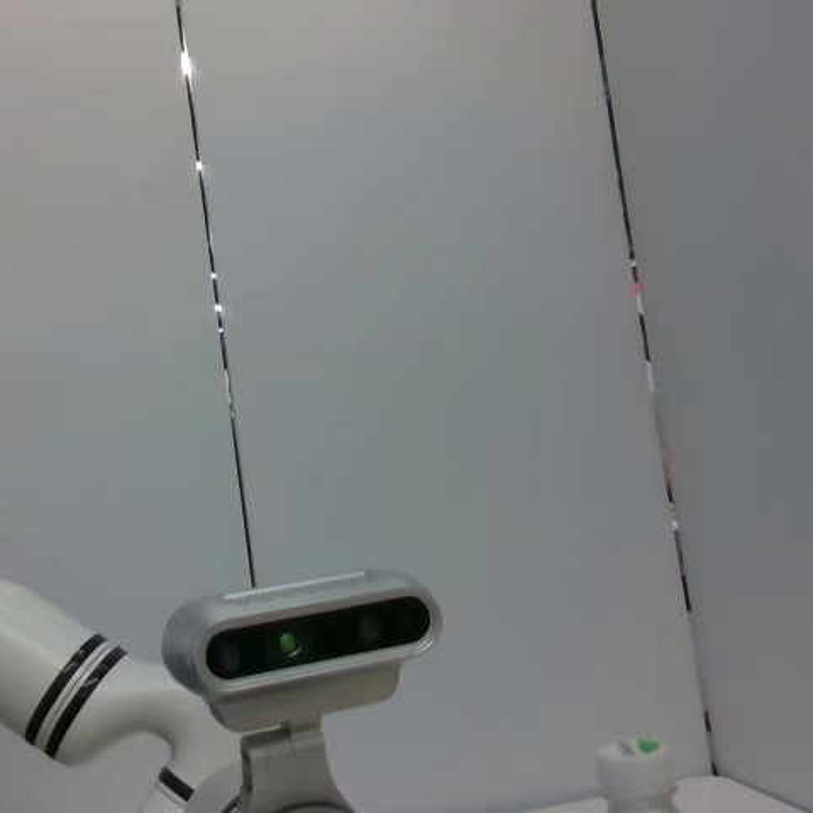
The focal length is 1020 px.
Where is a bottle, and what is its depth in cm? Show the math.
Pixel: (634, 766)
Edge pixels: (600, 779), (673, 774)
Apparent size = √((673 − 600)² + (779 − 774)²) = 73 px
Real size ≈ 3.1 cm
Distance = focal length × real size / apparent size = 1020 × 3.1 / 73 = 43.3 cm
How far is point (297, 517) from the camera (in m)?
0.94
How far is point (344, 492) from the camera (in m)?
0.94
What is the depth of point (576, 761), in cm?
96.8
